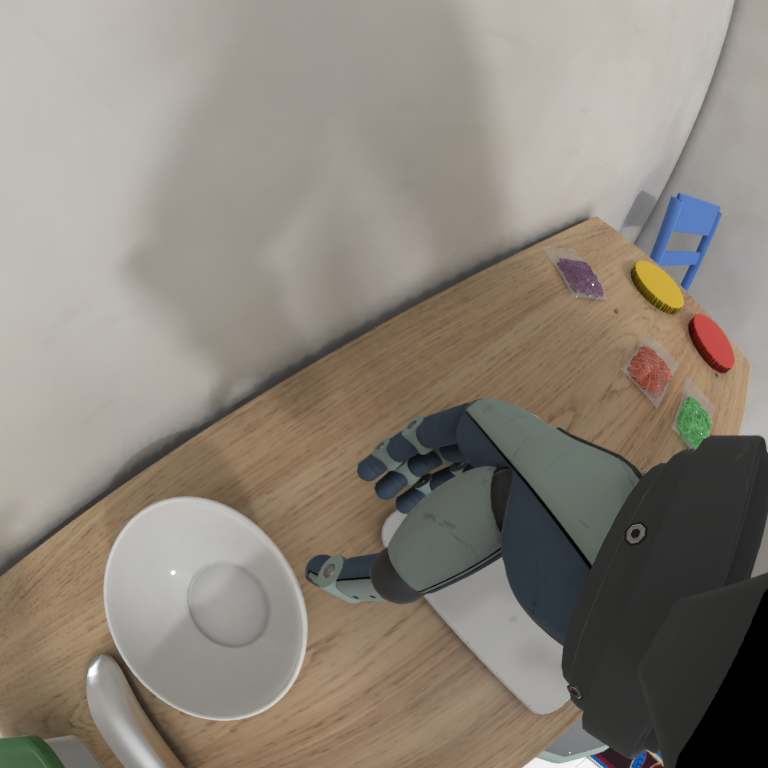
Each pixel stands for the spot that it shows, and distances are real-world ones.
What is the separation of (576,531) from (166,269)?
0.224 metres

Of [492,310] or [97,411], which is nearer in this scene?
[97,411]

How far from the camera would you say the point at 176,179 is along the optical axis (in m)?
0.130

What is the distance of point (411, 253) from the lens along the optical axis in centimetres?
30.7

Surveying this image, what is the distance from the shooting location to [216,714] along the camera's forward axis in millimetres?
113

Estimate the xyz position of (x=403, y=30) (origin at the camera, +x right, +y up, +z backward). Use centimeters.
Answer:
(1.2, 21.5, -12.3)

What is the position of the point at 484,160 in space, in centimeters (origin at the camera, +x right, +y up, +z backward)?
(9.5, 21.0, -25.9)

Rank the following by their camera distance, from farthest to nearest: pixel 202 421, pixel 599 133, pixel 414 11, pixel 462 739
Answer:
pixel 599 133
pixel 202 421
pixel 462 739
pixel 414 11

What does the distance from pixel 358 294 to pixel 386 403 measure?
10.4 centimetres

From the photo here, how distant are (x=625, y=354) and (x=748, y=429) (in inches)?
55.69

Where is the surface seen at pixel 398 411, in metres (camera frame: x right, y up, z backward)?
(0.013, -0.024, -0.292)

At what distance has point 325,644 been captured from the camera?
19.4 cm

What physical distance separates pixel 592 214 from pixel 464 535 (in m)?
0.710

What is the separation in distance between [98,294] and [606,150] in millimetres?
658

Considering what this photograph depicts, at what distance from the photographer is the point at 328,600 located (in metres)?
0.212

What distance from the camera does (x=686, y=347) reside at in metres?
0.348

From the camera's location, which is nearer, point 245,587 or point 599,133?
point 245,587

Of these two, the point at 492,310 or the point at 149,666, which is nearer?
the point at 149,666

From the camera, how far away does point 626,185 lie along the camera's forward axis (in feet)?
1.736

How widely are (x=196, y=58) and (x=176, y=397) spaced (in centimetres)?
24.3

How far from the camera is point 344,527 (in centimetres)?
24.2

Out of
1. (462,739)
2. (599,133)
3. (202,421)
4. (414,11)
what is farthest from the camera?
(599,133)

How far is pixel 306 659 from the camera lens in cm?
18.7
